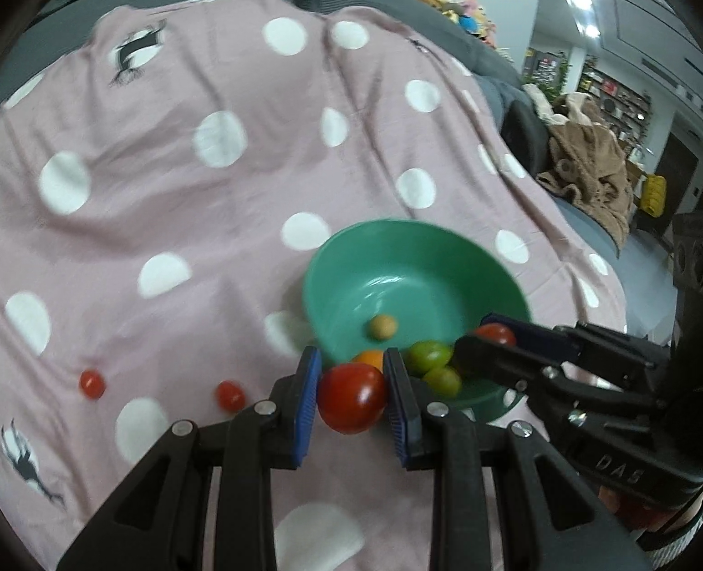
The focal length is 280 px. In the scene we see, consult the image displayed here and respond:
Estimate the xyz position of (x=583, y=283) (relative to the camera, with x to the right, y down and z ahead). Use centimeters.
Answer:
(42.9, -0.4, 38.4)

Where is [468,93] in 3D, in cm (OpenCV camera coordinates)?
(26.9, -44.3, 49.0)

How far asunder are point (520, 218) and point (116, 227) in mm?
624

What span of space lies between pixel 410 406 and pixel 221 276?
0.26 meters

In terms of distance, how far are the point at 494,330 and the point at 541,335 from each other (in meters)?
0.03

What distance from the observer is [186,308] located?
0.840 feet

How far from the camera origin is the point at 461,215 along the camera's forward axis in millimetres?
433

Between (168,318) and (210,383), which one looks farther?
(168,318)

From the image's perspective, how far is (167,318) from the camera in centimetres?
24.6

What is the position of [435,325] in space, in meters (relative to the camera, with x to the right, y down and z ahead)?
(0.092, 0.044, 0.297)

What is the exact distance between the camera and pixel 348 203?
426 mm

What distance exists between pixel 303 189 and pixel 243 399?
30.7cm

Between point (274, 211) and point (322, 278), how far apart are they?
18.4 centimetres

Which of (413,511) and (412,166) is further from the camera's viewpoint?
(412,166)

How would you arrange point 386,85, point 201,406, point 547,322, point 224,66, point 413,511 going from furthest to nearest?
point 386,85, point 547,322, point 224,66, point 201,406, point 413,511

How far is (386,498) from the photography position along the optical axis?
0.15 meters

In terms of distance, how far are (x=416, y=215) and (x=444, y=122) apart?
196 millimetres

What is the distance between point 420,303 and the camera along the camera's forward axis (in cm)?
31.5

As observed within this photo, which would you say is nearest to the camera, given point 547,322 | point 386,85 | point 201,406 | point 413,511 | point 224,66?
point 413,511

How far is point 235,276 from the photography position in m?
0.28

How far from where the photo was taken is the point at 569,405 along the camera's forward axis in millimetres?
70

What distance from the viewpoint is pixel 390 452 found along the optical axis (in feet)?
0.56

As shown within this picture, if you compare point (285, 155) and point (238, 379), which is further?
point (285, 155)
